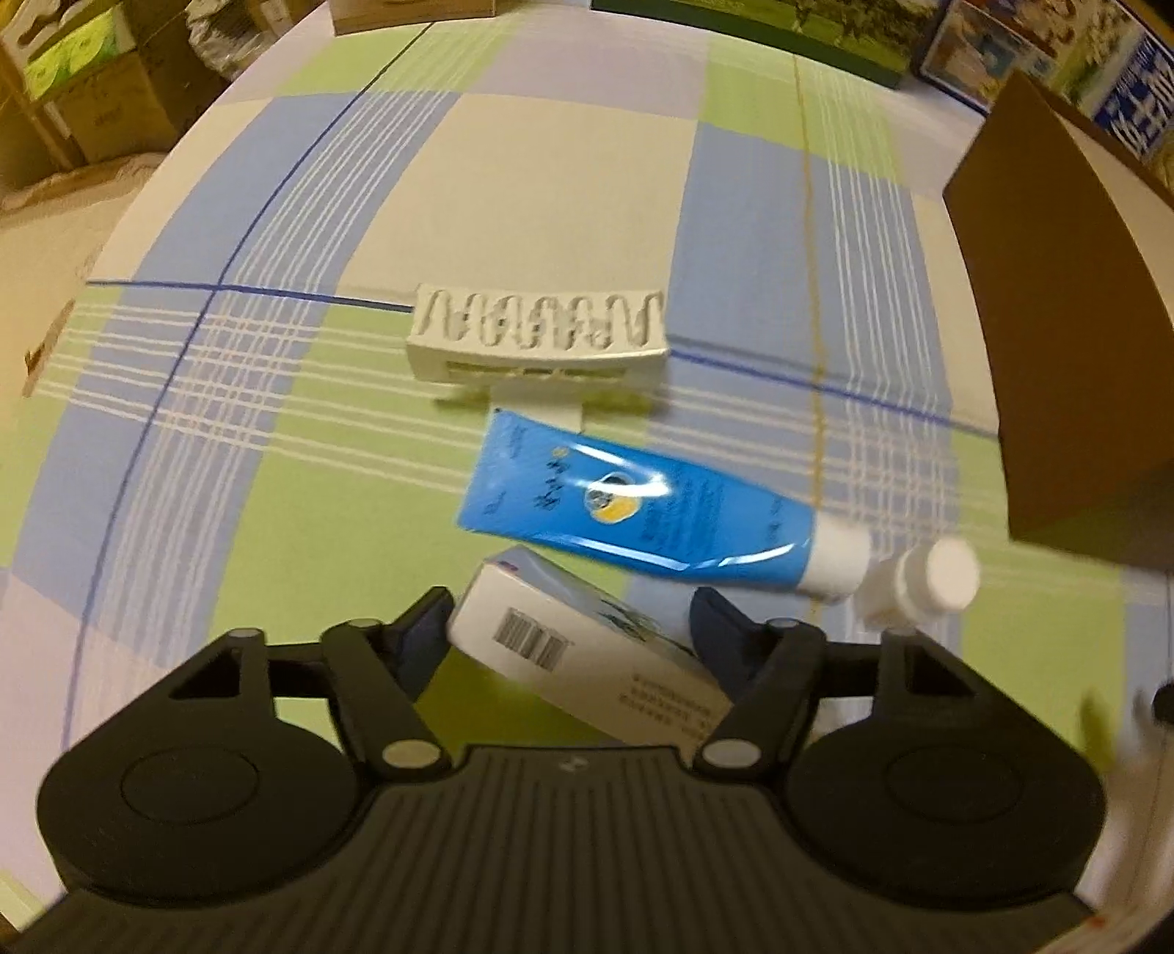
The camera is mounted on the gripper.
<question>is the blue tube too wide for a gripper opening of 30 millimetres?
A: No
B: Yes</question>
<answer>B</answer>
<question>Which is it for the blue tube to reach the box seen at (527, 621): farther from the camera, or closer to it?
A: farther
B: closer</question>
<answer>B</answer>
